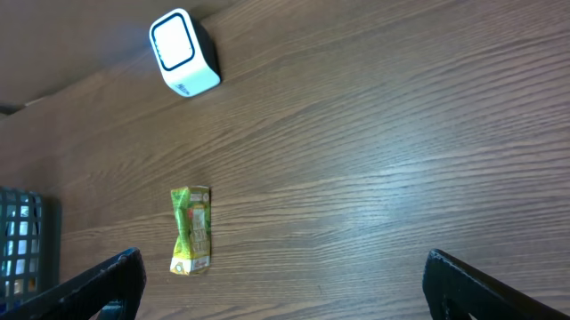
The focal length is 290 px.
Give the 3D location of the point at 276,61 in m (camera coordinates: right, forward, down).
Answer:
(-0.010, 0.494, -0.166)

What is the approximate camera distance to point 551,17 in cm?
34.5

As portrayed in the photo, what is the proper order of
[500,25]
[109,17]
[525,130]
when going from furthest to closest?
[109,17]
[500,25]
[525,130]

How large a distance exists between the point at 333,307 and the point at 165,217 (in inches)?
13.04

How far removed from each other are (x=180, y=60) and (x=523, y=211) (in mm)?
531

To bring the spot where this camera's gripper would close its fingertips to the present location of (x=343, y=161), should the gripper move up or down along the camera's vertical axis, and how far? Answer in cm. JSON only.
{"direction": "up", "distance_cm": 3.1}

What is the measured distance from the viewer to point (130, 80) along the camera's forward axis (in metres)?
0.645

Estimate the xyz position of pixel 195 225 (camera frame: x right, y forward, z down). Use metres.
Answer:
(-0.136, 0.453, 0.105)

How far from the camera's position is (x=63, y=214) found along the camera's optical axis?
0.651 meters

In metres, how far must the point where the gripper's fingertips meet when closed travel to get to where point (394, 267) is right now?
0.320

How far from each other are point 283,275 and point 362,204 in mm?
154

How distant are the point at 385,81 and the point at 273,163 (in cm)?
20.5

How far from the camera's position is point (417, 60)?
39.9cm

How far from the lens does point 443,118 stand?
0.372 metres

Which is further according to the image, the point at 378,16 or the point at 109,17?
the point at 109,17

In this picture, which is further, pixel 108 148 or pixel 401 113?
pixel 108 148

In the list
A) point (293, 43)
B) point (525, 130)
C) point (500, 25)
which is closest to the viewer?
point (525, 130)

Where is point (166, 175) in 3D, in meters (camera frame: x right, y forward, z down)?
(-0.218, 0.546, 0.032)

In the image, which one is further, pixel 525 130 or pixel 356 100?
pixel 356 100

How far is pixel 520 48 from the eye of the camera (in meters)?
0.352

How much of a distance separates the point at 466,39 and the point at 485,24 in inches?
1.12

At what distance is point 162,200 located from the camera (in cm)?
54.0

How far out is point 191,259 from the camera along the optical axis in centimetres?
42.8

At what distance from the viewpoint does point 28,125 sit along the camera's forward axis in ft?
2.591

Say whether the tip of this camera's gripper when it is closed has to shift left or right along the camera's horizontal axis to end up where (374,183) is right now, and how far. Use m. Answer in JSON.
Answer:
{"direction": "right", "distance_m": 0.125}

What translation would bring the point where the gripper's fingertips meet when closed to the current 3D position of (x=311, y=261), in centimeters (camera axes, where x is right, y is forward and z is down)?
(4.1, 31.1, 11.1)

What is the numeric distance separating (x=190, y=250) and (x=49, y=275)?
400 millimetres
